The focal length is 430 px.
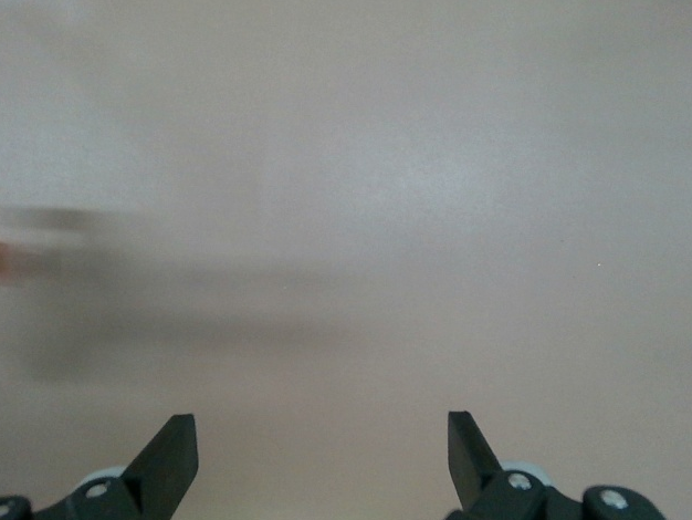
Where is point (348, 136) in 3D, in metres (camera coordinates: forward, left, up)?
(0.611, -0.004, 0.176)

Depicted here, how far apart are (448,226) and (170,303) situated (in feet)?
1.40

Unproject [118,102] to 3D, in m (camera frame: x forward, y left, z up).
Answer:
(0.613, 0.325, 0.226)

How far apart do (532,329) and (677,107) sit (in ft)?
1.22

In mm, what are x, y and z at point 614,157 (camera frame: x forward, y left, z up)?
(604, -384, 146)

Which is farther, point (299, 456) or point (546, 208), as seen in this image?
point (299, 456)

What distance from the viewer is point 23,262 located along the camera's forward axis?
641 millimetres

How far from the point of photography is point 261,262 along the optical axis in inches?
24.93

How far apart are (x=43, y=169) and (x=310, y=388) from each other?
1.669 ft

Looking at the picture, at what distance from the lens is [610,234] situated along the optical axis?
2.021ft

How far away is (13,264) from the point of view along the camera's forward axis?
2.107 ft

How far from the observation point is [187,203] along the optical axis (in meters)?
0.63

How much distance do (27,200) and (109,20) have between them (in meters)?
0.29

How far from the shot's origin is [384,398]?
0.65 meters

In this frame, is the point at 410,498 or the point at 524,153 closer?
the point at 524,153

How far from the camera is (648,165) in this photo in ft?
1.98

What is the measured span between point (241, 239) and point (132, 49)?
12.13 inches

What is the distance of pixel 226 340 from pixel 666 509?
28.92 inches

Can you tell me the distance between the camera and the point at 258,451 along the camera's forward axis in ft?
2.18

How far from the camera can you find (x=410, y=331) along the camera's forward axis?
2.095 ft

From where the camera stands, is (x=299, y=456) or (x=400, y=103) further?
(x=299, y=456)
